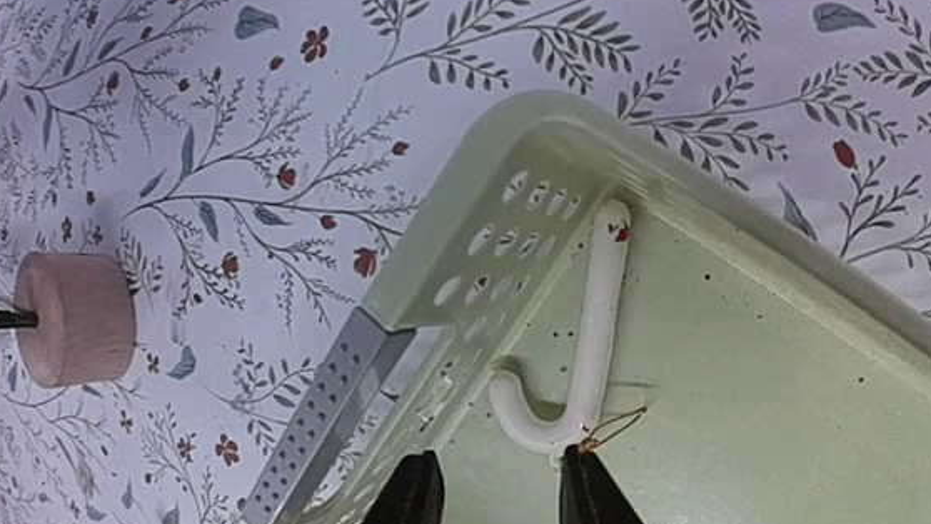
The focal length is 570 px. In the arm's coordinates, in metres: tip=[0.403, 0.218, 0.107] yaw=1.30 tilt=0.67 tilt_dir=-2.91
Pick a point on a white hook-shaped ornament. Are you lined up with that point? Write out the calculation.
White hook-shaped ornament: at (588, 322)
Going straight down, the gripper lands at: (592, 381)
Error right in the image ~ -0.001 m
Error up in the image ~ 0.019 m
Image right, in the arm's axes = (cos(yaw), sin(yaw)) = (cos(1.30), sin(1.30)) = (0.267, 0.964)
Image up, in the arm's axes = (-sin(yaw), cos(yaw)) = (-0.964, 0.267)
Move = error right * image right + error up * image up = -0.001 * (0.267, 0.964) + 0.019 * (-0.964, 0.267) = (-0.019, 0.004) m
New position = tip + move = (0.403, 0.218) + (-0.019, 0.004) = (0.384, 0.222) m
Length of the move = sqrt((-0.019)**2 + 0.004**2) = 0.019 m
Lined up (within 0.02 m)? 0.019 < 0.02, so yes
